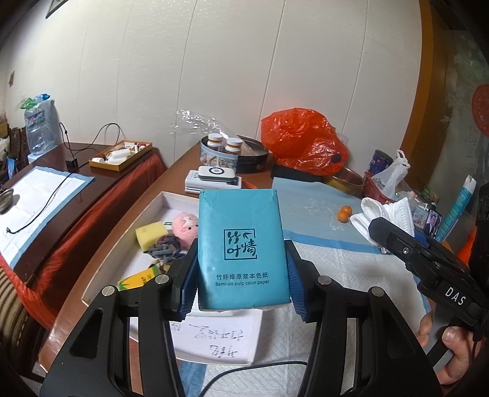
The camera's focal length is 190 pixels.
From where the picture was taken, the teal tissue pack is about 9cm away.
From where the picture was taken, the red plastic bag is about 58cm away.
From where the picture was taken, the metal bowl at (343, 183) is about 59cm away.
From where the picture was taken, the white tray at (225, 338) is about 21cm away.
